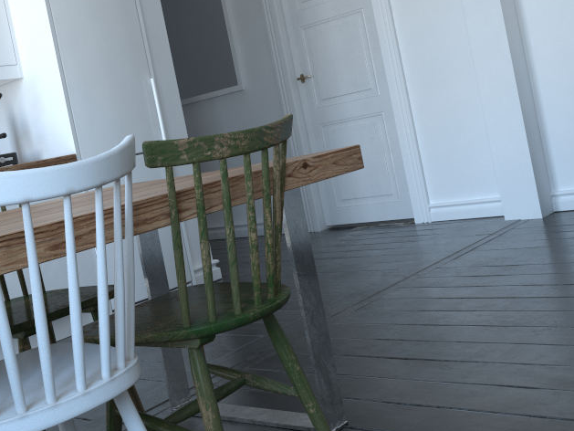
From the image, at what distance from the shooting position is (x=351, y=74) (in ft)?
18.4

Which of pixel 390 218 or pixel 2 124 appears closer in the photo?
pixel 2 124

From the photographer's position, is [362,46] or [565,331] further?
[362,46]

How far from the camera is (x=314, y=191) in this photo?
19.5 feet

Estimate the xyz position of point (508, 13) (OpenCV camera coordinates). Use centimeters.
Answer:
(127, -117, 466)

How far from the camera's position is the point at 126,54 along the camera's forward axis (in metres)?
4.23

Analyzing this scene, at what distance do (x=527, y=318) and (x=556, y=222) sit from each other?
183cm

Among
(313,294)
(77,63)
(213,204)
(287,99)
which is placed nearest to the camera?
(213,204)

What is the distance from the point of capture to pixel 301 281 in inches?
82.6

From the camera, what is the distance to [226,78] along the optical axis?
6.22 m

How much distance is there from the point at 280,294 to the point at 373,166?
3.95 meters

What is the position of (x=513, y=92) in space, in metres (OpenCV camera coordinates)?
(1.29, -0.71, 4.66)

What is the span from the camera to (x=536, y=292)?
3144 millimetres

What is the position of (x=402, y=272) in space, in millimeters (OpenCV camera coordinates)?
(551, 269, 3938)

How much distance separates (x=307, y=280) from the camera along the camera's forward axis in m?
2.12

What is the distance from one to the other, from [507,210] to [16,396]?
3.99 m

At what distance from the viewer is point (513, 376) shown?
2.31 metres

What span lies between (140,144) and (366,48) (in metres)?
1.97

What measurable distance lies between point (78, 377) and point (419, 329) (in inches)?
71.9

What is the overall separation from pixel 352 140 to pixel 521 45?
1398mm

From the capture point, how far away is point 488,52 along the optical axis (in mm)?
4696

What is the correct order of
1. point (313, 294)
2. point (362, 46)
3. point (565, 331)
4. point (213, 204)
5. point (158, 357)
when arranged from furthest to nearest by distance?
point (362, 46), point (158, 357), point (565, 331), point (313, 294), point (213, 204)

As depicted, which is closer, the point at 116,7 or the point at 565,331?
the point at 565,331
